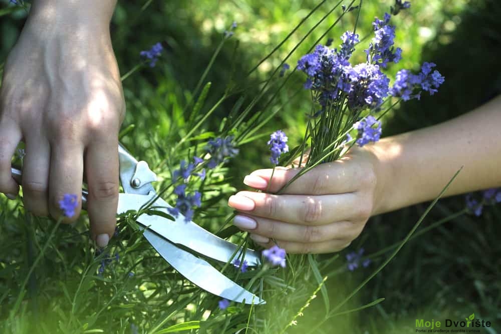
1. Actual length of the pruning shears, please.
Around 21.8 cm.
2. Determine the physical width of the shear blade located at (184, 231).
Around 1.9 cm.
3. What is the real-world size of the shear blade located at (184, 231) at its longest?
Around 11.7 cm.
